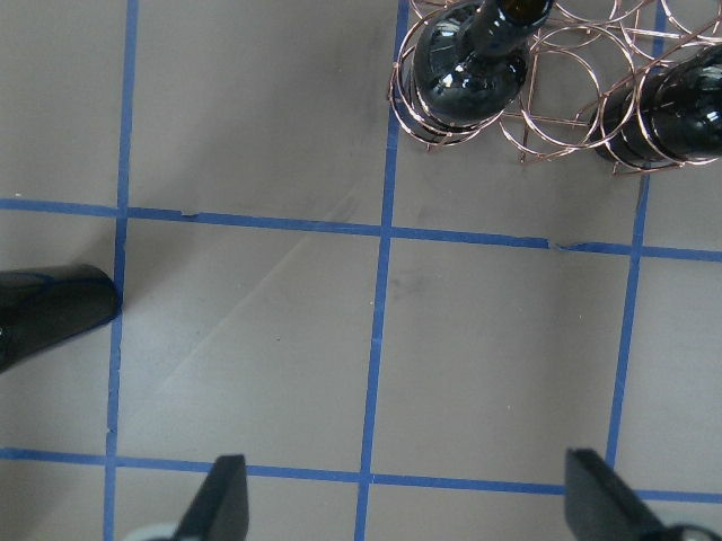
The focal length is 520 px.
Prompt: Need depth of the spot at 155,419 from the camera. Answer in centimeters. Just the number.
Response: 49.7

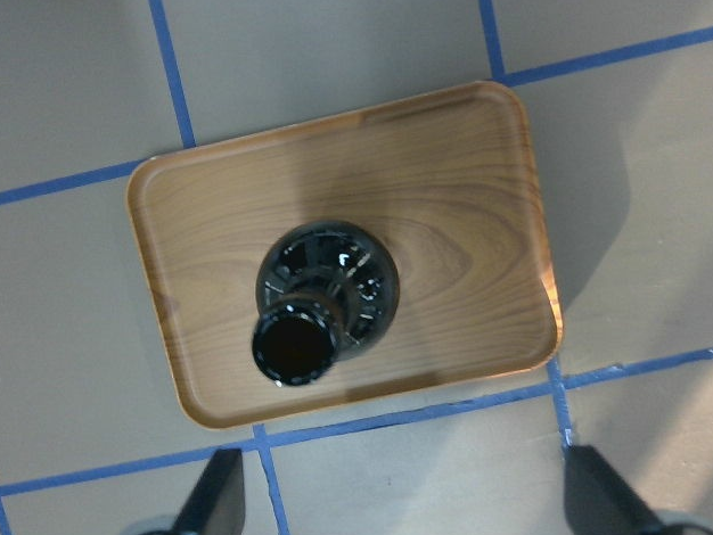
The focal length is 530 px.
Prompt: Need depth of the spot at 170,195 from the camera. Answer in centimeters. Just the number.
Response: 41.5

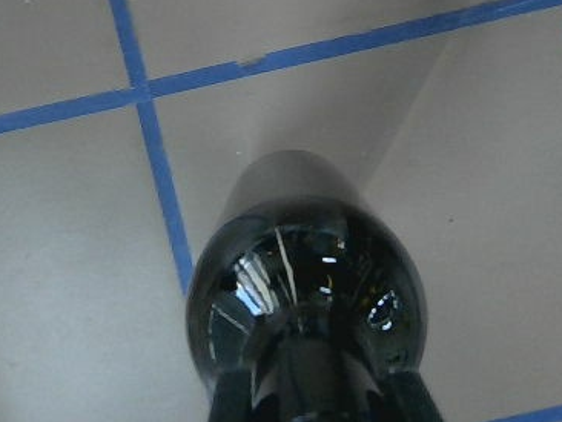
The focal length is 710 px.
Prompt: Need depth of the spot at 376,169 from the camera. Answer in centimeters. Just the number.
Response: 39.6

